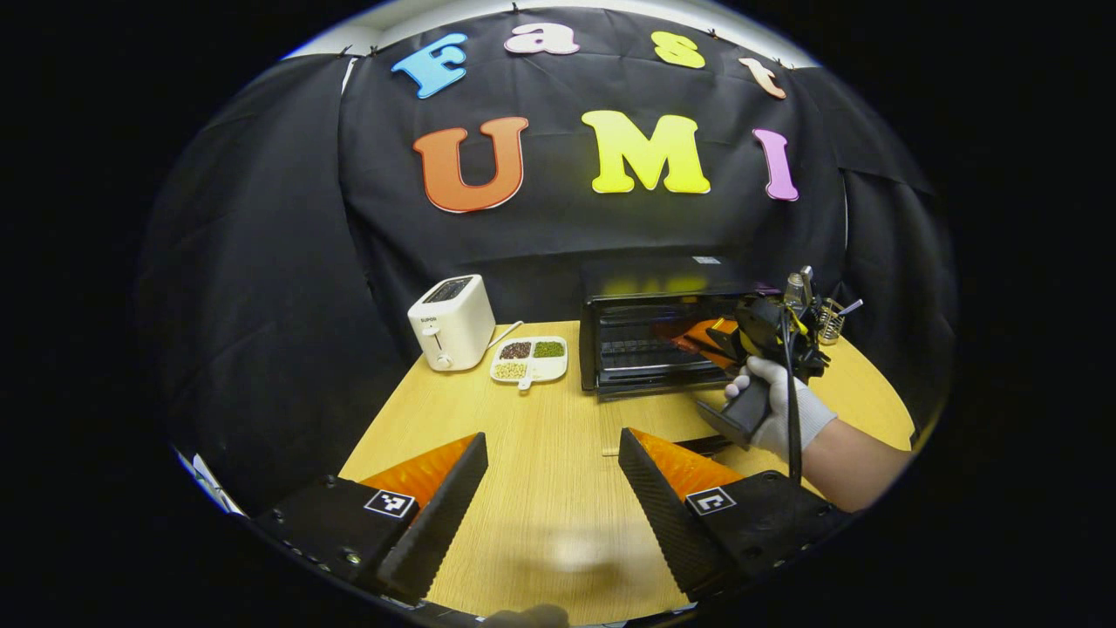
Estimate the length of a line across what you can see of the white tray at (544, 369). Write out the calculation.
True span: about 15.1 cm
Edges: (490, 366), (567, 360)
Span in pixels = sqrt((567 - 490)^2 + (366 - 360)^2) = 77 px
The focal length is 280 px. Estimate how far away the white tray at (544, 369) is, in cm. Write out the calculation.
Distance = focal length * true span / span in pixels = 280 * 15.1 / 77 = 54.9 cm
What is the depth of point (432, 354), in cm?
51.5
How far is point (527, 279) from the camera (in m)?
0.720
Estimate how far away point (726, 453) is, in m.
0.298
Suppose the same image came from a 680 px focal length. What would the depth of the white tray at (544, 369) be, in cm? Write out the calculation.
Distance = focal length * true span / span in pixels = 680 * 15.1 / 77 = 133.4 cm
